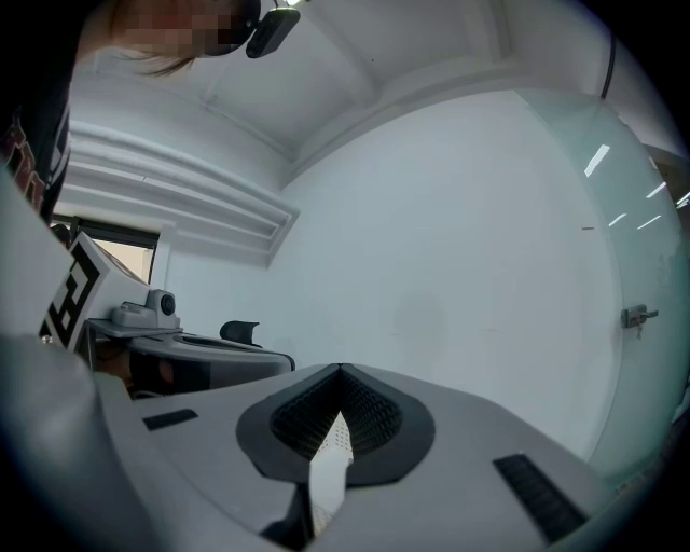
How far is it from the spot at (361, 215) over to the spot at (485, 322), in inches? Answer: 35.0
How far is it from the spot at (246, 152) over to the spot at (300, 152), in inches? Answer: 27.3
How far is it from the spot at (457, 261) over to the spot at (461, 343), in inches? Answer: 14.5
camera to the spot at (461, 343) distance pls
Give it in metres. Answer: 0.602
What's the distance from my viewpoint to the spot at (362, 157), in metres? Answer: 1.030
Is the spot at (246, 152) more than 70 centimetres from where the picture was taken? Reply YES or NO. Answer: YES
